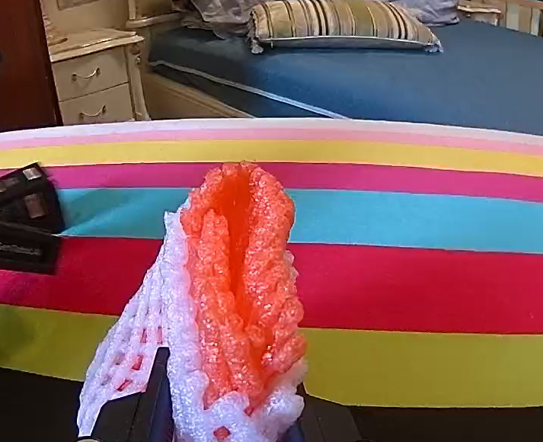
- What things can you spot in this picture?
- There is an orange and white foam net in a gripper, a colorful striped surface, a black object at the left, a bed with pillows and a cream nightstand.
- Find the distance between the point at (13, 200) and the camera. Answer in inches. Return JSON.
- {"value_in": 10}
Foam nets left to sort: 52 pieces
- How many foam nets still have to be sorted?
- There are 52 pieces left to sort.
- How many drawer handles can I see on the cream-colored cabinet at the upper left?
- Two handles
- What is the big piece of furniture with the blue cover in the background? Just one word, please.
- Bed
